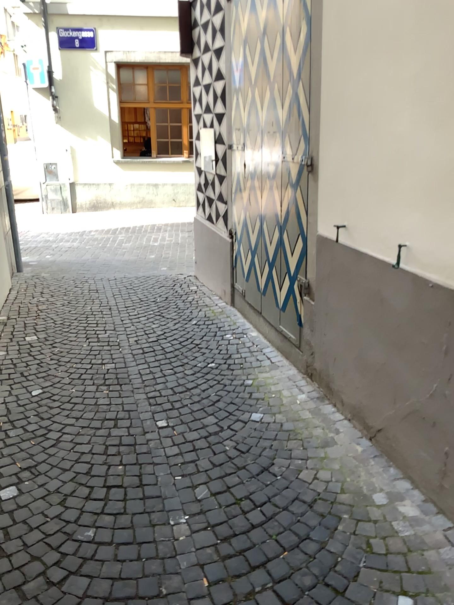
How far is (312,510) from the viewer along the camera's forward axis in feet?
7.19

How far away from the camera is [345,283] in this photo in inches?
107

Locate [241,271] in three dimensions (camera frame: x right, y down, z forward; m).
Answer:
(0.13, -0.21, 4.42)

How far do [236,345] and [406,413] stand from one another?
189 centimetres

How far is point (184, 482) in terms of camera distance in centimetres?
241

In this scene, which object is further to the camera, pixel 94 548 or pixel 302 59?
pixel 302 59

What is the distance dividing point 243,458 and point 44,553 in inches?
40.6

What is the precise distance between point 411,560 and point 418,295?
3.41 ft

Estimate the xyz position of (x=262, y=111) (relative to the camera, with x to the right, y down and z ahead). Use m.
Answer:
(0.26, -1.32, 3.57)

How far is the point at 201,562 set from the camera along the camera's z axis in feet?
6.39

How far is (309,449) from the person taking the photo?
2.62 meters

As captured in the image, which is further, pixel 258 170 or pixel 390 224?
pixel 258 170

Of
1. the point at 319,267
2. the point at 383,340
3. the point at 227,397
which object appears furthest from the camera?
the point at 227,397

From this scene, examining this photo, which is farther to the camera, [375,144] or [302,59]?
[302,59]

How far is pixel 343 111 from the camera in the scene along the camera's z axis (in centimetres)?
254

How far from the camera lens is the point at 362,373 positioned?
8.68ft

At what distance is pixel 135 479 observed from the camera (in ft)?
7.92

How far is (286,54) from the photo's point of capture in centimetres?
306

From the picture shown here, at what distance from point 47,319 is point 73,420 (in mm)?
1933

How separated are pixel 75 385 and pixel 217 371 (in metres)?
0.97

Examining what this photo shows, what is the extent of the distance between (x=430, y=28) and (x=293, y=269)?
5.66ft

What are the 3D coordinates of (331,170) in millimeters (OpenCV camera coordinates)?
(575, -688, 2748)

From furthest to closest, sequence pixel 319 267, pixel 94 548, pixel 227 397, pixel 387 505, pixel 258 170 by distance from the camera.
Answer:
pixel 258 170 → pixel 227 397 → pixel 319 267 → pixel 387 505 → pixel 94 548
